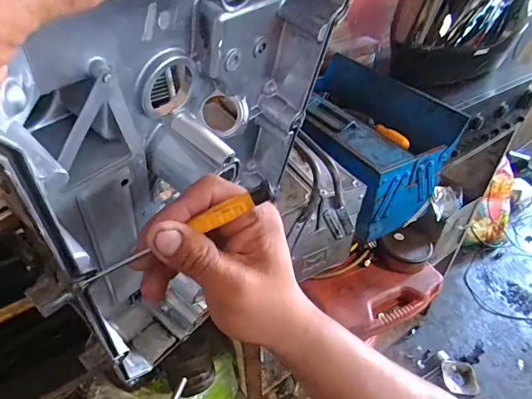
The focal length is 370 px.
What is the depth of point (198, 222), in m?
0.221
